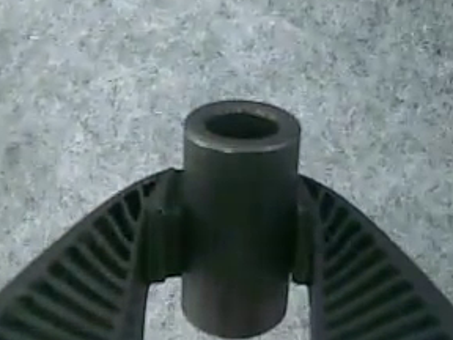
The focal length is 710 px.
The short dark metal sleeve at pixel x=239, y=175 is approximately 1.9 cm in width.
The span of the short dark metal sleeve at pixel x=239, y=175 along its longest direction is 4.2 cm.
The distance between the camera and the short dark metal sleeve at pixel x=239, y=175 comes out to 11.4 cm.
